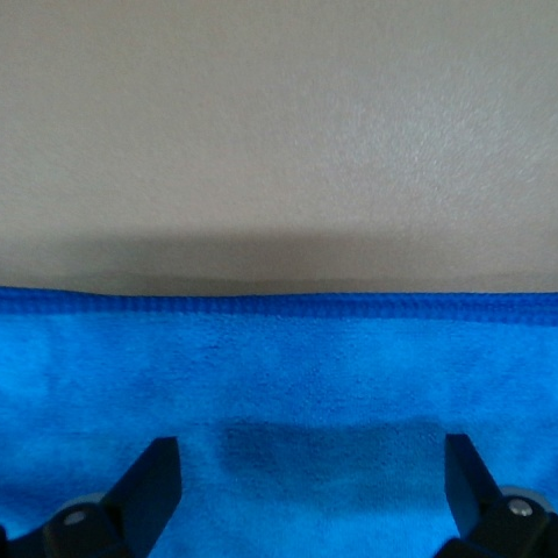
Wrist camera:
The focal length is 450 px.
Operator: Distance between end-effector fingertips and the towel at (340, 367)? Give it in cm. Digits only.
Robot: 3.2
